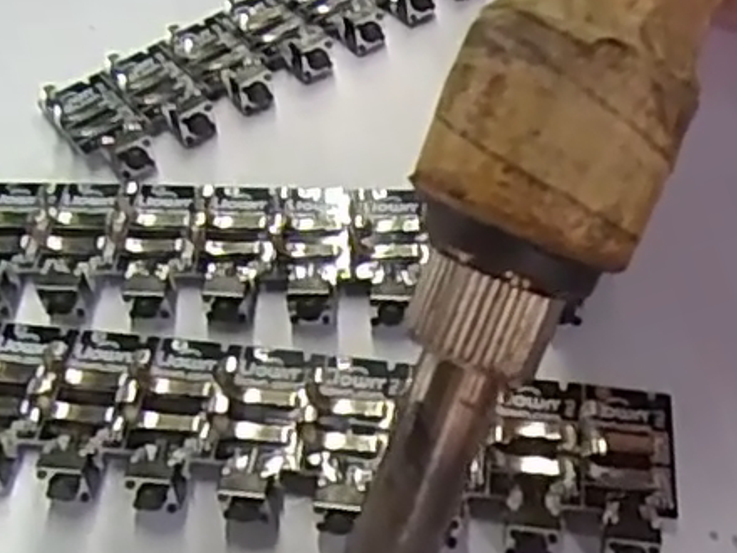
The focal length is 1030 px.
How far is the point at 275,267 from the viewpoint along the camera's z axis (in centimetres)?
14.3

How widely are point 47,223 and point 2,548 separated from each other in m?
0.05

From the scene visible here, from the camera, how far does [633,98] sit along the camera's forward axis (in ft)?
0.27

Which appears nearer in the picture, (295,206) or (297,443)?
(297,443)

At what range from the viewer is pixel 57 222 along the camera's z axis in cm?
15.1

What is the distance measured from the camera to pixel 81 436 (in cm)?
13.0

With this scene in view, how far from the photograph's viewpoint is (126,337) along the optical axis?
139mm

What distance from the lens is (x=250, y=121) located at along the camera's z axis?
0.16 meters

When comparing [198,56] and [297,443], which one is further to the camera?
[198,56]

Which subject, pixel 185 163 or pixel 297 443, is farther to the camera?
pixel 185 163

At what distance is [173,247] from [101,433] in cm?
2.9

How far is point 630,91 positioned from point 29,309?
93 millimetres

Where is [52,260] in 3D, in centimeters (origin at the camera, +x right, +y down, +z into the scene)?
(-4.4, -0.2, 14.6)

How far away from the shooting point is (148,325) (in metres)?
0.14

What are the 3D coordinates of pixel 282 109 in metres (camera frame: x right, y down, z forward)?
(-0.014, -0.027, 0.164)

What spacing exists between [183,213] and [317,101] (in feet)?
0.10

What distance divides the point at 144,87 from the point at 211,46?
0.043ft

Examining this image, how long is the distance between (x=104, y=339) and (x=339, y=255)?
3.3 cm

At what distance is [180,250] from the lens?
0.475 feet

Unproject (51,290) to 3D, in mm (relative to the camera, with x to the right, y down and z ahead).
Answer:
(-44, 2, 144)

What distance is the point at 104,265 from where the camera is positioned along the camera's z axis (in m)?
0.14
